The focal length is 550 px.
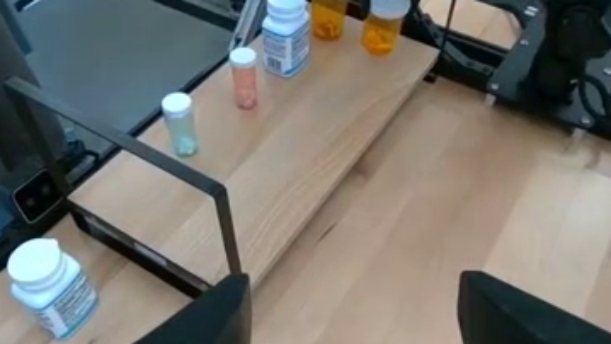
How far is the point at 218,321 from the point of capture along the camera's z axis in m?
0.08

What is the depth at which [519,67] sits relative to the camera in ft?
2.23

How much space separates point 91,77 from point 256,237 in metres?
1.82

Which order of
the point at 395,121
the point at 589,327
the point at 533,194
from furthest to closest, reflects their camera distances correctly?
1. the point at 395,121
2. the point at 533,194
3. the point at 589,327

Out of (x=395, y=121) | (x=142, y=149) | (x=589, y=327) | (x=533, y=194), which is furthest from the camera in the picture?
(x=395, y=121)

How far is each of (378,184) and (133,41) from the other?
74.83 inches

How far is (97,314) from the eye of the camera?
0.47 meters

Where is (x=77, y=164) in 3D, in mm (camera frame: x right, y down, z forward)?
(-233, -7, 562)

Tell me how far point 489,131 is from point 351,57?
183 mm

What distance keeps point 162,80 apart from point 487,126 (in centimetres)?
163.3

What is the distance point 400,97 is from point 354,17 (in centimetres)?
16.0

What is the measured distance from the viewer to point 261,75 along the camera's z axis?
24.88 inches

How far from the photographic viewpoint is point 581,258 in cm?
51.7

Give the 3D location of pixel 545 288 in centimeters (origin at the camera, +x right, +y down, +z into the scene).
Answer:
(22.1, 10.8, 49.4)

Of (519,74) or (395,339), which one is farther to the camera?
(519,74)

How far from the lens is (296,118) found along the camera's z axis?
583 mm

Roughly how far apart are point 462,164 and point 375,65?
0.15 metres

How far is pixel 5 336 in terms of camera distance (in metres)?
0.46

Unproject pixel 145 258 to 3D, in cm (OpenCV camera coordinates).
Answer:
(-15.0, 8.1, 51.1)

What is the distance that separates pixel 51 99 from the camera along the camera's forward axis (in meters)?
0.40

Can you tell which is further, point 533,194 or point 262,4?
point 262,4

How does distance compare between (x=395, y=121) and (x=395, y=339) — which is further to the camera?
(x=395, y=121)

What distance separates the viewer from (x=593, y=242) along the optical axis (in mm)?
530
